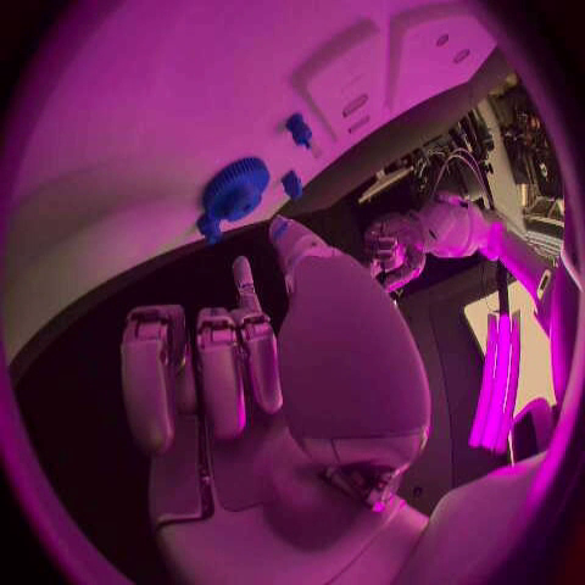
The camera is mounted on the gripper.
<question>i need the depth for the point @ <235, 188>
In cm, please.</question>
<answer>about 11 cm</answer>
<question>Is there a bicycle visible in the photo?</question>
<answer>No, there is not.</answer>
<question>Distance of the surface at <160, 211> from the lens in cm?</question>
<answer>about 9 cm</answer>
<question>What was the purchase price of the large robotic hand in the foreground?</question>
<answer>The purchase price of the robotic hand cannot be determined from the photo.</answer>
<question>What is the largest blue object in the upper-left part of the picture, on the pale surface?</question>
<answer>It is a round blue gear with teeth around its edge.</answer>
<question>I'm trying to figure out if the surface at <177, 232> or the surface at <274, 187> is closer to the camera. Which?</question>
<answer>the surface at <177, 232></answer>
<question>Please report the distance between the lens and the surface at <185, 161>. In cm, please.</question>
<answer>about 7 cm</answer>
